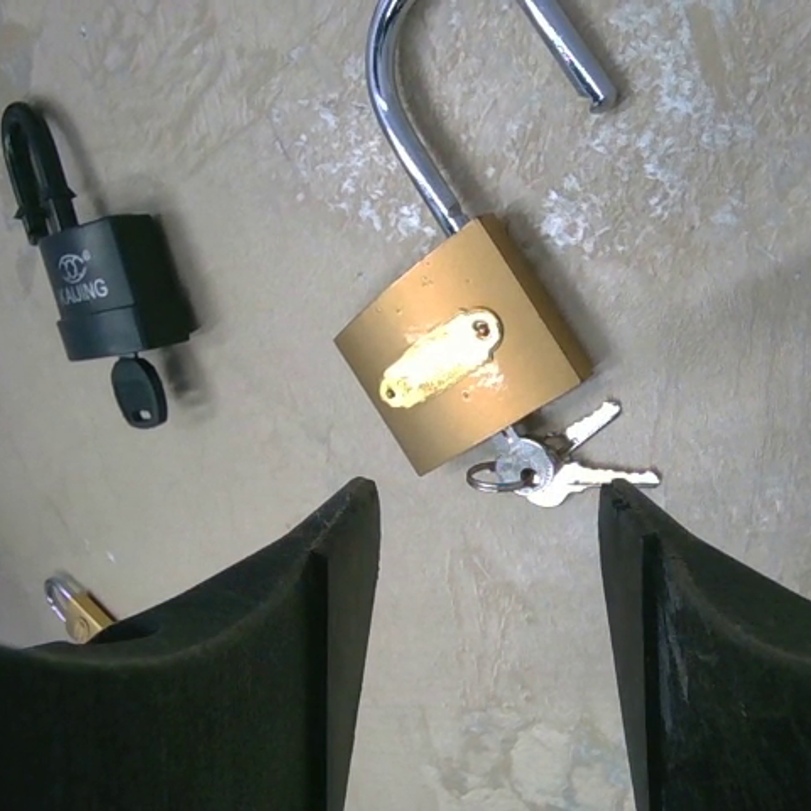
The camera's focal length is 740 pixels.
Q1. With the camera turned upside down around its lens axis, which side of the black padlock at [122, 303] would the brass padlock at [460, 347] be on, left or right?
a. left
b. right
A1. a

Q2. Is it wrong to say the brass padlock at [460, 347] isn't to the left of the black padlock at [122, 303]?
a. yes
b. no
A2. b

